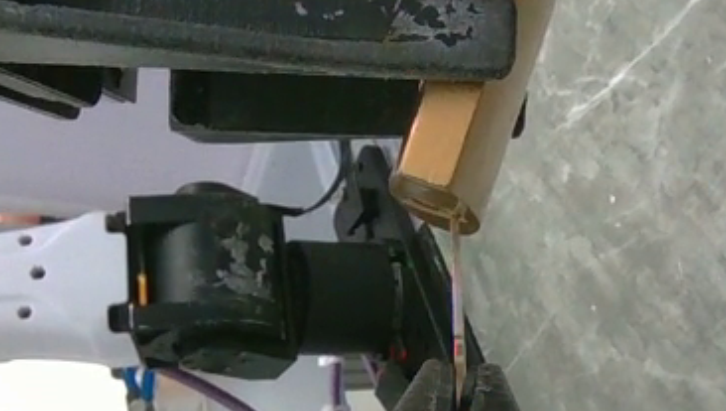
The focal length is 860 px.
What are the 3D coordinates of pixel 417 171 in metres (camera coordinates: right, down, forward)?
(0.009, -0.005, 0.131)

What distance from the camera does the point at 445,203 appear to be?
0.136 m

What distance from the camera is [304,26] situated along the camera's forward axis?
0.128 m

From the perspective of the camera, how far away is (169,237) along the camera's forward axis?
42.7cm

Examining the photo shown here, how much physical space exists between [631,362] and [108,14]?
0.250m

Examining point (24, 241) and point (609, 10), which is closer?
point (609, 10)

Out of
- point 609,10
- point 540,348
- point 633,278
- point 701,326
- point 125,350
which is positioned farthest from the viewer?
point 125,350

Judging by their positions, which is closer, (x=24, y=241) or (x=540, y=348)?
(x=540, y=348)

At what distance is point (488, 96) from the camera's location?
13.0 cm

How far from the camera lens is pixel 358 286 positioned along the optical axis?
0.459 m

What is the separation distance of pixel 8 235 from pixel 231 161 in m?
0.367

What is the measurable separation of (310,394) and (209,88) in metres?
0.454

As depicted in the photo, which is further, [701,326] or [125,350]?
[125,350]

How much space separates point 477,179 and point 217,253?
0.986 ft

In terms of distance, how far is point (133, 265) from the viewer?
0.425 m

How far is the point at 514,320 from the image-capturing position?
1.289 feet

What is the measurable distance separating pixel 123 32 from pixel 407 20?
0.125 feet

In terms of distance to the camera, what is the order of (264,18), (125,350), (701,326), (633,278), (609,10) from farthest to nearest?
(125,350) → (609,10) → (633,278) → (701,326) → (264,18)

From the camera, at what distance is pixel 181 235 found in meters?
0.426

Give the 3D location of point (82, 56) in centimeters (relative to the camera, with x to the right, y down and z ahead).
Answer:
(-3.8, -2.0, 13.0)

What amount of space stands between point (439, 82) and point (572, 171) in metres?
0.244

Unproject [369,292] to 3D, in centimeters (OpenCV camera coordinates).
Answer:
(0.5, 4.7, 46.1)

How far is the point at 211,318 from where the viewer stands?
0.415 metres
